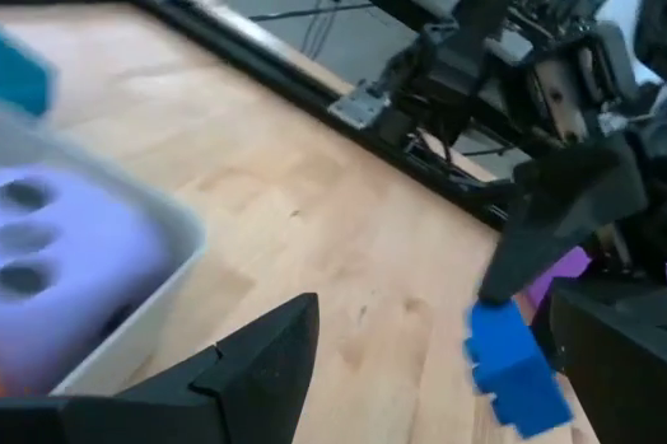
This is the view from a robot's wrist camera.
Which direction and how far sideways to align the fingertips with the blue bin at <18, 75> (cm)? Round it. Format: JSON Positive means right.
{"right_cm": -24}
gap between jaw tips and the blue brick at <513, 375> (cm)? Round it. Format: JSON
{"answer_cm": 3}
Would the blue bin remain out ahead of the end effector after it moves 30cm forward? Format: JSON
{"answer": false}
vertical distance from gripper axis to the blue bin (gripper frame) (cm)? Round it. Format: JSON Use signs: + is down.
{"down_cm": -6}
